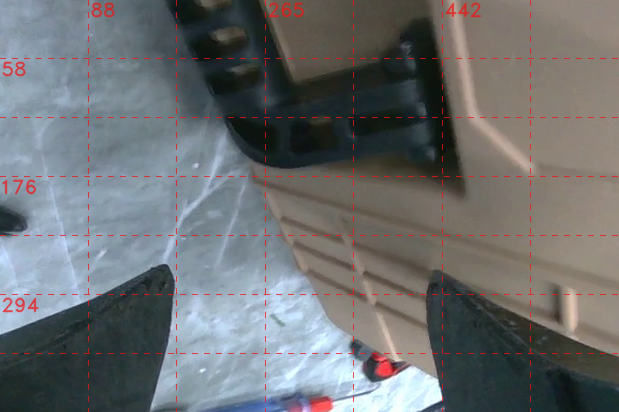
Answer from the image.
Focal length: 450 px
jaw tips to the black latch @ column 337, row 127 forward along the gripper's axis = 1in
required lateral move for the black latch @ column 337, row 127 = Right
